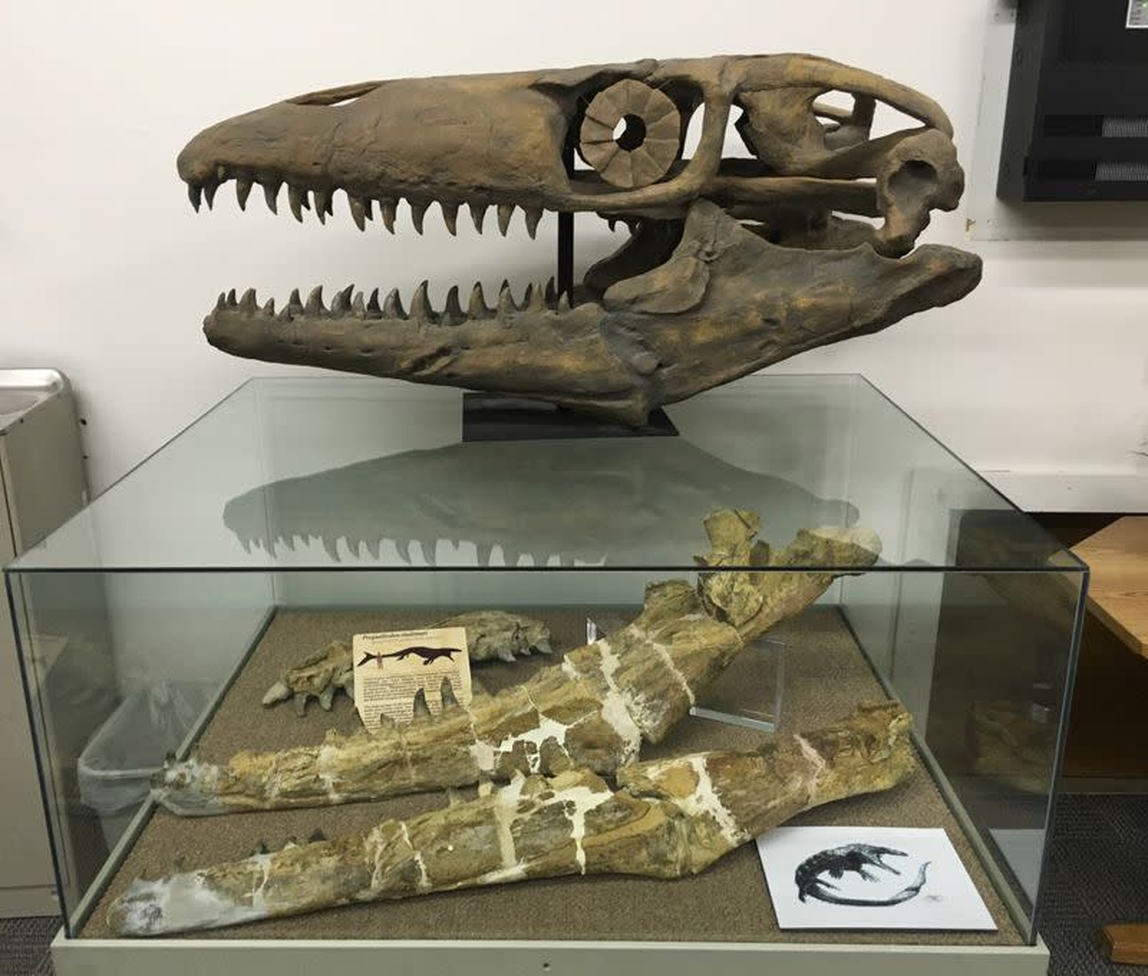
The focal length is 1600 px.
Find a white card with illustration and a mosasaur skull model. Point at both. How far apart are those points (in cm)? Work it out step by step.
White card with illustration: at (870, 879), depth ≈ 174.0 cm
Mosasaur skull model: at (678, 210), depth ≈ 189.1 cm
Offset in the image plane ≈ 78.0 cm
Depth offset = 189.1 − 174.0 = 15.1 cm
Distance = √(offset in the image plane² + depth offset²) = √(78.0² + 15.1²) = 79.4 cm
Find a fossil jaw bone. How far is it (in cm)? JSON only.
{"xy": [544, 830], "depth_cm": 171.5}
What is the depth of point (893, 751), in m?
1.864
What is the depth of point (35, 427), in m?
2.188
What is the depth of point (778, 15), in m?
2.195
